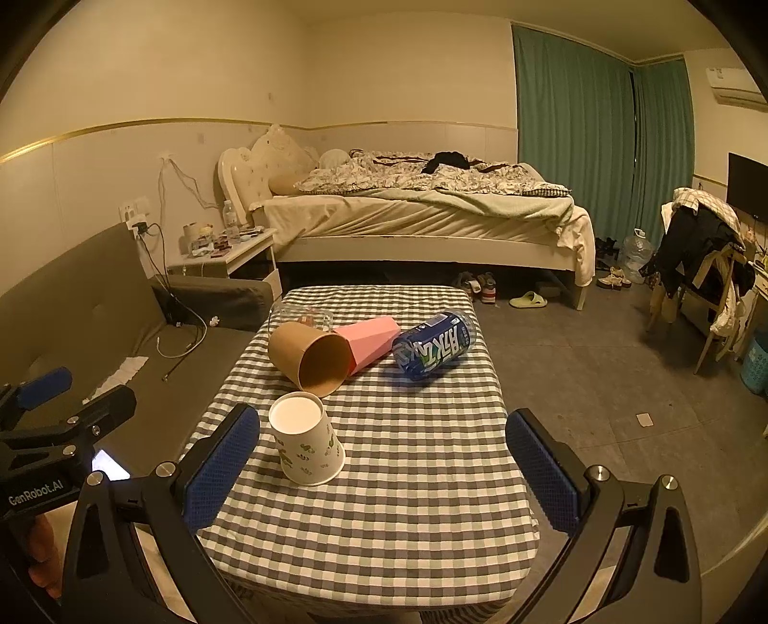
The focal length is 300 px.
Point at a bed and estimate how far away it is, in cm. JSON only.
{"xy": [423, 216], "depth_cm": 142.0}
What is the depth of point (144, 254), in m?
0.920
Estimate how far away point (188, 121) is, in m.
1.012
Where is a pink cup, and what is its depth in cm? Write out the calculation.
Location: (370, 343)
Endpoints: (364, 320), (377, 359)
Apparent span = sqrt((377 - 364)^2 + (359 - 320)^2) = 41 px
True span ≈ 5.7 cm
Depth = focal length * true span / apparent span = 300 * 5.7 / 41 = 41.7 cm
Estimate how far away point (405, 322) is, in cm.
52.2
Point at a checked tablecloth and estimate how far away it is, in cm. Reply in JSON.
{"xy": [408, 504], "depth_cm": 24.3}
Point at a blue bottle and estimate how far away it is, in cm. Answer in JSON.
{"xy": [435, 346], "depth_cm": 37.1}
